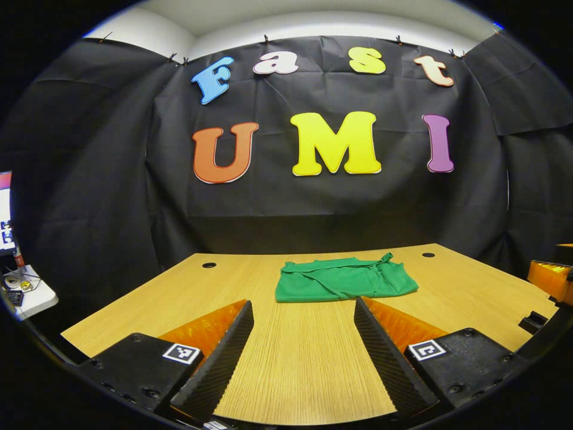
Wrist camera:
- Tell me the distance from the camera to the spot at pixel (256, 181).
- The camera sees the spot at pixel (256, 181) at a depth of 70.6 cm.
- In three-dimensional space, how far apart are the spot at pixel (430, 283) and the spot at pixel (457, 300)?
- Between the spot at pixel (430, 283) and the spot at pixel (457, 300), the distance is 10.9 cm.
- Which is nearest the camera out of the green shirt at (344, 281) and the spot at pixel (172, 240)?
- When the green shirt at (344, 281) and the spot at pixel (172, 240) are compared by distance to the camera, the closer is the green shirt at (344, 281).
- How big is the depth gap between the spot at pixel (195, 104) and the wooden tabletop at (298, 358)?
- Along the optical axis, the spot at pixel (195, 104) is offset behind the wooden tabletop at (298, 358) by 48.4 cm.
- How far from the camera would you say the spot at pixel (307, 329) is?
- Seen from the camera, the spot at pixel (307, 329) lies at a depth of 30.9 cm.
- Is the spot at pixel (430, 283) more remote from the camera than the spot at pixel (181, 157)?
- No.
- Estimate how far the green shirt at (344, 281) lies from the wooden tabletop at (298, 358) in the physical scene.
- As the crow flies, the wooden tabletop at (298, 358) to the green shirt at (344, 281) is 28.1 cm.
- Could you estimate how far the spot at pixel (457, 300) is from the camera?
- The camera depth at the spot at pixel (457, 300) is 27.1 cm.
